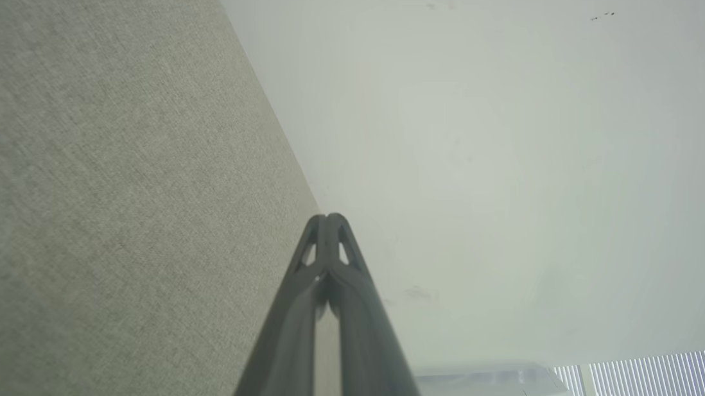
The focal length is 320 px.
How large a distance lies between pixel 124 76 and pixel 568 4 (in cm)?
62.3

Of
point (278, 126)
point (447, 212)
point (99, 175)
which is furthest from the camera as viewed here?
point (447, 212)

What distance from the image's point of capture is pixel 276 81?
58.3 centimetres

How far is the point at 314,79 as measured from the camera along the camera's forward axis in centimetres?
58.0

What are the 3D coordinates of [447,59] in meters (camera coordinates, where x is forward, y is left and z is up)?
(0.553, -0.166, 0.242)

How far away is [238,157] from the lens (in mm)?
289

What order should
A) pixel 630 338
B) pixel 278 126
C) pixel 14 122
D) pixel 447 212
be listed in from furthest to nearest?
pixel 630 338, pixel 447 212, pixel 278 126, pixel 14 122

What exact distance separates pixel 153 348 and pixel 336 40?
52.2cm

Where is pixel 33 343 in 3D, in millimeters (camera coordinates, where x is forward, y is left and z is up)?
(119, 132, -61)

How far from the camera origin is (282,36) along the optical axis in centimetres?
53.9

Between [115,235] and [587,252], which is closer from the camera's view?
[115,235]

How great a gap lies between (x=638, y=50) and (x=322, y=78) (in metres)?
0.551

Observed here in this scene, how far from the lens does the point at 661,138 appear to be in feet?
2.099

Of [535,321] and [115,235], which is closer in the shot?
[115,235]

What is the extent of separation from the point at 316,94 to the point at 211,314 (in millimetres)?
474

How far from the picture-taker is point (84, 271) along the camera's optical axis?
0.142 m

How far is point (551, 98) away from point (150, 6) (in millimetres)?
639

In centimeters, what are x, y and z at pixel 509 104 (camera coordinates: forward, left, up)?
(59.9, -29.5, 17.6)

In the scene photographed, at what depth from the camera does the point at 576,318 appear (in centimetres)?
86.6

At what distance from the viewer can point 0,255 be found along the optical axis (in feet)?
0.371

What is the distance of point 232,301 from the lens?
0.780 feet

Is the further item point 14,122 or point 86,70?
point 86,70

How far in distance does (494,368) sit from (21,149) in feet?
3.922
